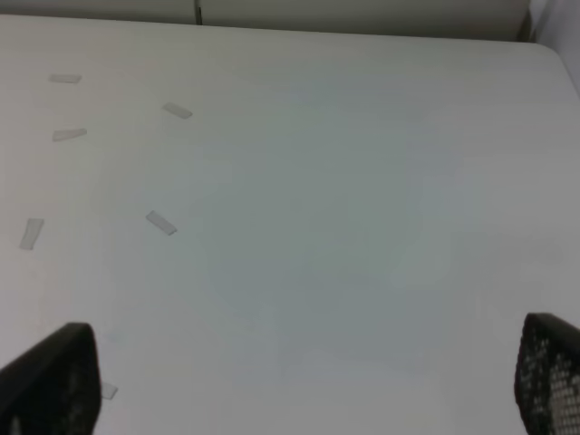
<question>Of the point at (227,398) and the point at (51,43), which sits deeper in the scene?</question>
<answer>The point at (51,43)</answer>
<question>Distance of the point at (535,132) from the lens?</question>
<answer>543 millimetres</answer>
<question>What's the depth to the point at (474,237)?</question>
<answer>457 millimetres</answer>
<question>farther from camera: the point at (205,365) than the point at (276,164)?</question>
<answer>No</answer>
